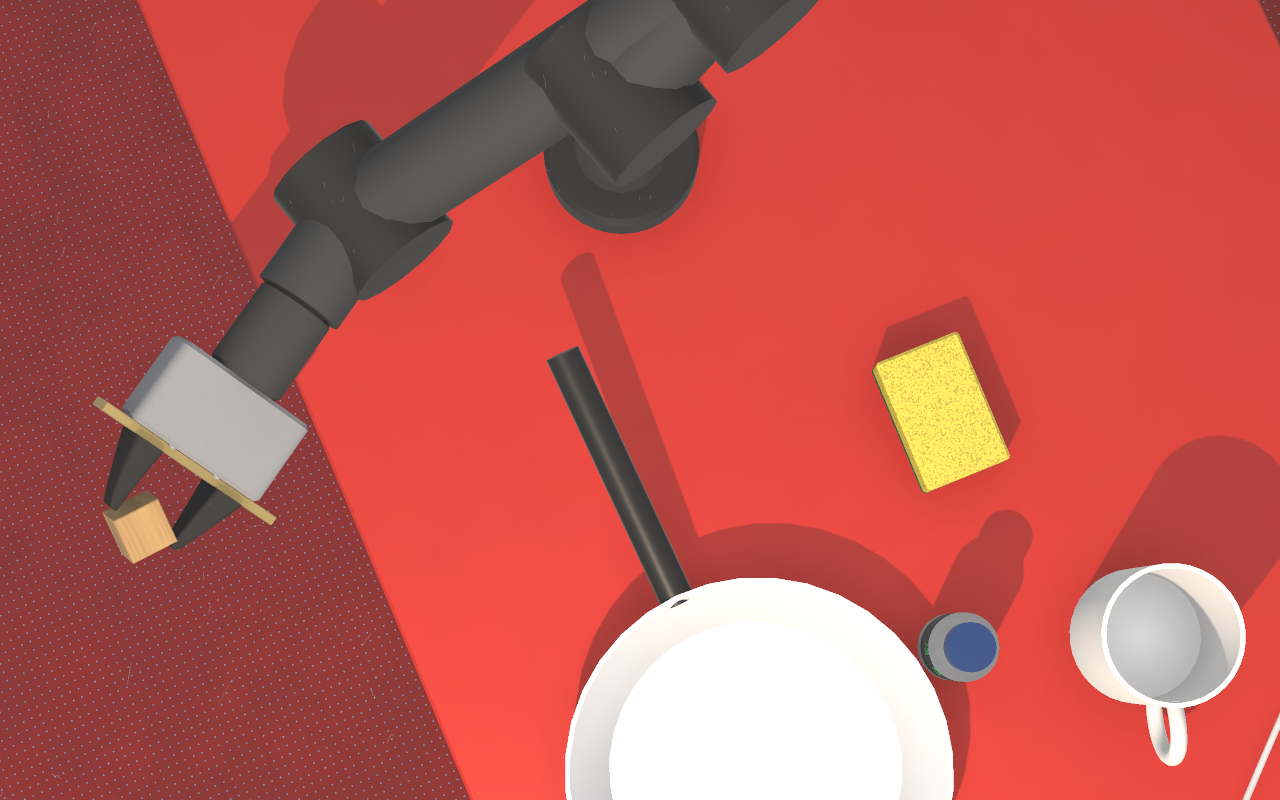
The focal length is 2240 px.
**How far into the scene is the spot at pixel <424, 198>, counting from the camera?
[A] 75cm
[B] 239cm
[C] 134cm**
C

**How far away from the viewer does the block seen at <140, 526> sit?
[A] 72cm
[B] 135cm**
B

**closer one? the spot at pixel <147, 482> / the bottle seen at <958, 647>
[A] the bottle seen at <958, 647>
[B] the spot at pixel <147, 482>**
A

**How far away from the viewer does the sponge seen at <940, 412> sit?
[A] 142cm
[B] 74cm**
A

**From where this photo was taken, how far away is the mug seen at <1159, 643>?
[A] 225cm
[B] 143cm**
B

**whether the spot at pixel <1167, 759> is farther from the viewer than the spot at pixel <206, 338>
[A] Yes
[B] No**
B

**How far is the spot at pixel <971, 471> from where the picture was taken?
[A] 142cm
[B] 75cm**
A

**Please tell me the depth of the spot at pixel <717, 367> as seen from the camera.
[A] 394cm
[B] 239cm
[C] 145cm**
C

